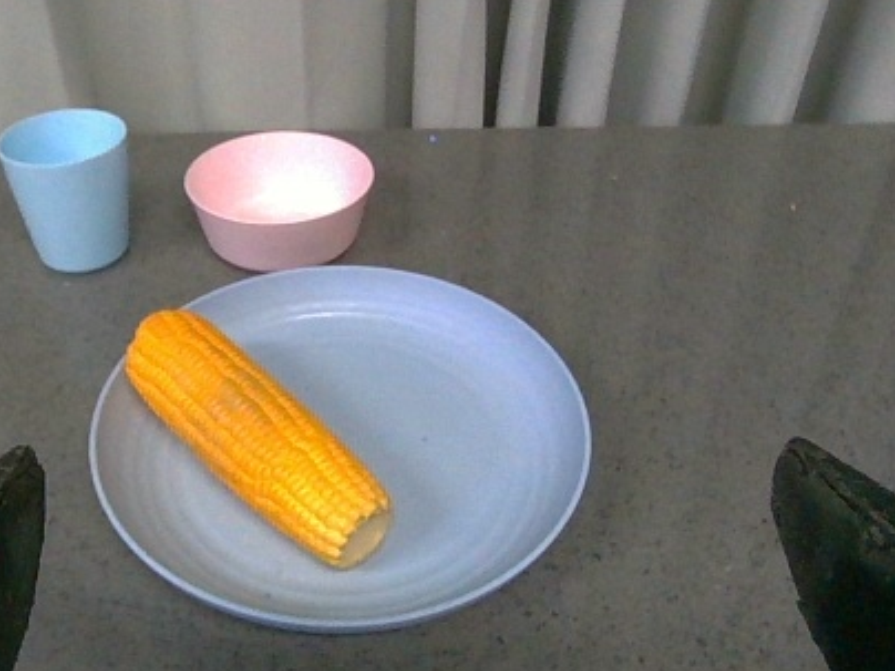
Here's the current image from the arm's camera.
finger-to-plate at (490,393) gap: 0.353 meters
